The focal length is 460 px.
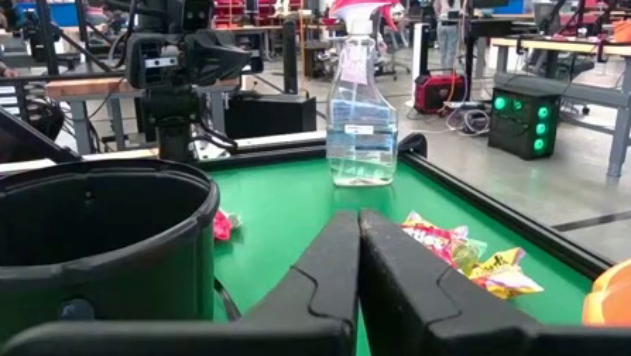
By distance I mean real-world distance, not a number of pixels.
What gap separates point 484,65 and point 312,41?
209.4 cm

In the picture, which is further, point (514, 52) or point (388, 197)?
point (514, 52)

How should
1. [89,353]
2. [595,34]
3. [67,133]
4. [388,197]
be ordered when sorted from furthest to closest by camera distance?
[595,34] → [67,133] → [388,197] → [89,353]

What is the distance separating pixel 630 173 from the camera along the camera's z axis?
306.2 centimetres

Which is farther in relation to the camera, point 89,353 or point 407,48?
point 407,48

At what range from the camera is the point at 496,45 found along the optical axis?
3.782 metres

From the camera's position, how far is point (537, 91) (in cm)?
335.8

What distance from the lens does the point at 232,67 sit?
0.535 metres

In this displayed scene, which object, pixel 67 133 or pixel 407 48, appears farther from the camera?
pixel 407 48

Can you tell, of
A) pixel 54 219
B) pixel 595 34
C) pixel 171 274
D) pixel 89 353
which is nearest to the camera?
pixel 89 353

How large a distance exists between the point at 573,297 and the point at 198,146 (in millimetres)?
599

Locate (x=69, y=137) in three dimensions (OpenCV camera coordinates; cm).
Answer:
(-115.9, -19.1, 214.1)

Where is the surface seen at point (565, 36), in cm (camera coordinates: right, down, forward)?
(193.7, -110.1, 352.3)

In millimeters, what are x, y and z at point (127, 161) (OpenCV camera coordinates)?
(-152, -13, 370)

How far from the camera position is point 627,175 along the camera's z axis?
119.52 inches

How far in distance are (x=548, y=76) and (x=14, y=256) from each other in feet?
13.672

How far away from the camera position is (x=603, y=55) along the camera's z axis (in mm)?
2901

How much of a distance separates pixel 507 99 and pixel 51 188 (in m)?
3.689

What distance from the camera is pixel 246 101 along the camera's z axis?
279.3 centimetres

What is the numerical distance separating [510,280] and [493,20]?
408.4 centimetres

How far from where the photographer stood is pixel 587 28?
137.94 inches

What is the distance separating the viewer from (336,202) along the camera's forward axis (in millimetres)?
620

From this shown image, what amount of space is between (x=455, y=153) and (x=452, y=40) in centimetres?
144.8
